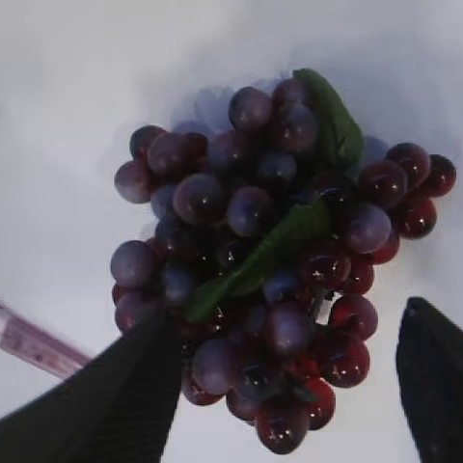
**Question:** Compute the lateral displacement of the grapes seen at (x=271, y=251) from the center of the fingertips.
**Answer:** It's 0.4cm to the left.

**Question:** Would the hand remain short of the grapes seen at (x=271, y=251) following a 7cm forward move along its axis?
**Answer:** no

